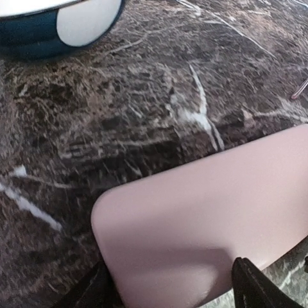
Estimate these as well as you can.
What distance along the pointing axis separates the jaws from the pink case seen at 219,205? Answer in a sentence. Measured along the approach axis, the fingertips are short of the pink case seen at 219,205 by 2.0 centimetres.
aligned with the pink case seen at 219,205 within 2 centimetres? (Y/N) N
